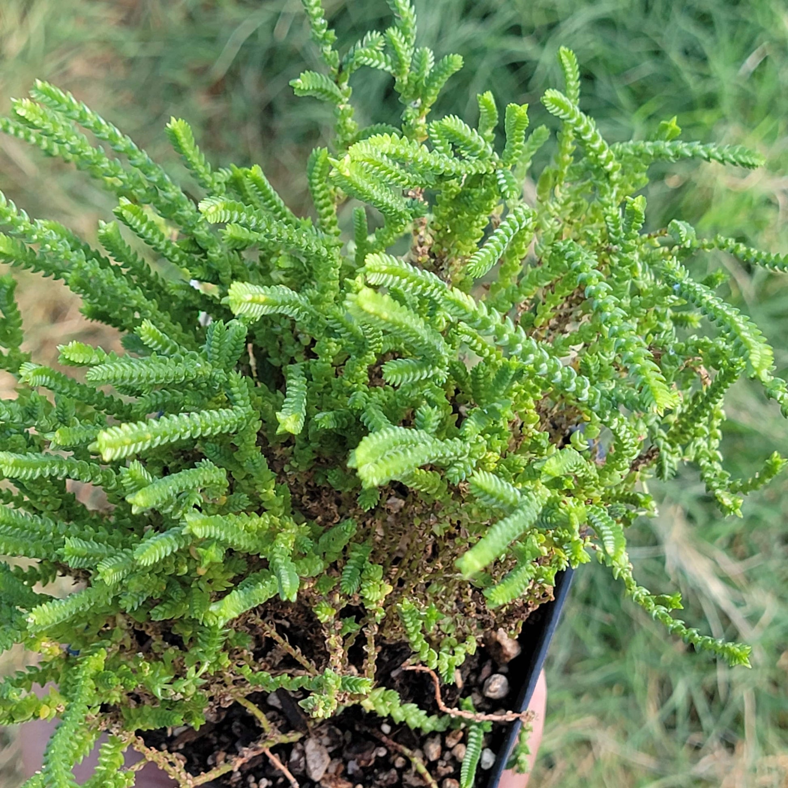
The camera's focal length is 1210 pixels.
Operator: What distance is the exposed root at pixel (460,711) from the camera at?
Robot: 8.4 inches.
